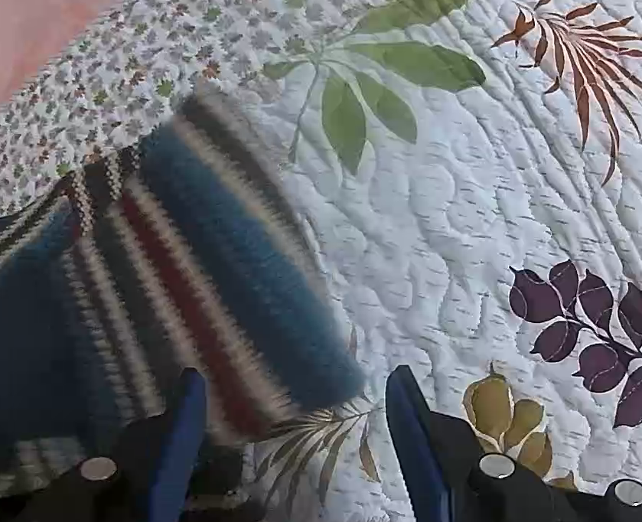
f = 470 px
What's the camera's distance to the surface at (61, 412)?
Estimated at 0.251 metres.
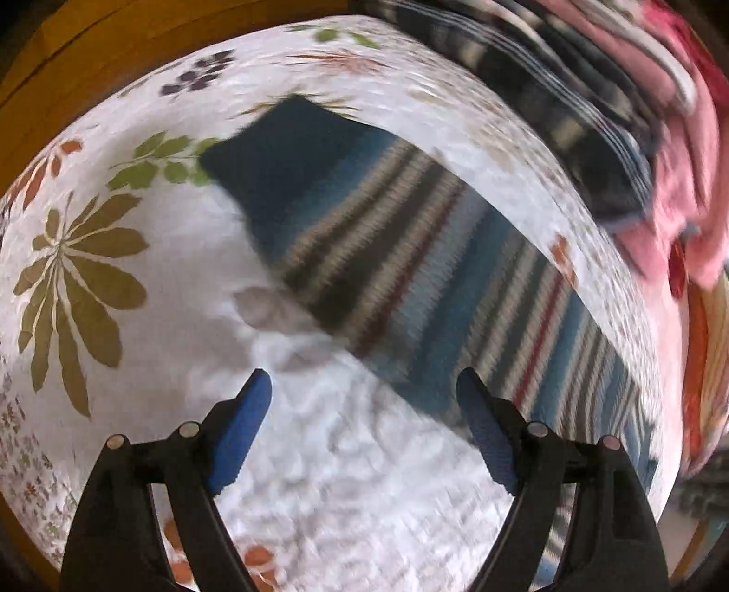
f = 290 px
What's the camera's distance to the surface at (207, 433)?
Estimated at 0.065 metres.
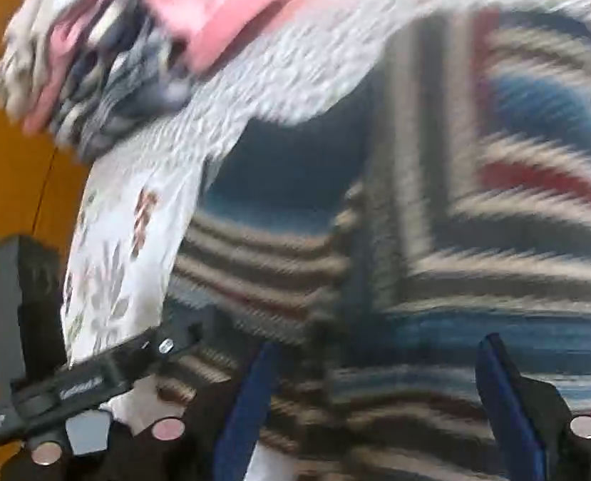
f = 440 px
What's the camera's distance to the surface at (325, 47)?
Estimated at 0.413 metres.
